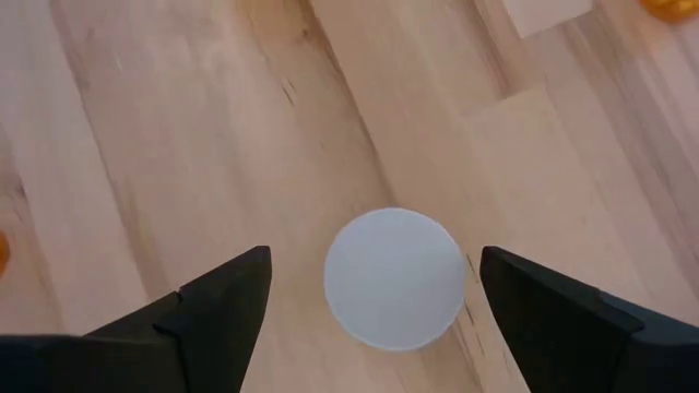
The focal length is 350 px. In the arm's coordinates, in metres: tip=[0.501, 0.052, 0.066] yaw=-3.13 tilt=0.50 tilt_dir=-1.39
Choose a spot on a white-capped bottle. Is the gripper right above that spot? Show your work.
White-capped bottle: pixel (395, 277)
Going straight down, the gripper lands at: (380, 258)
Error right in the picture ≈ 0.004 m
Error up in the picture ≈ -0.006 m
Picture right, in the arm's axes = (cos(yaw), sin(yaw)) = (cos(-3.13), sin(-3.13)) = (-1.000, -0.012)
Picture up, in the arm's axes = (-sin(yaw), cos(yaw)) = (0.012, -1.000)
Move = error right × picture right + error up × picture up = 0.004 × (-1.000, -0.012) + (-0.006) × (0.012, -1.000) = (-0.004, 0.006) m
New position = tip + move = (0.501, 0.052) + (-0.004, 0.006) = (0.497, 0.058) m
Length of the move = √((-0.004)² + 0.006²) = 0.007 m
Lined up (within 0.02 m)? 0.007 < 0.02, so yes
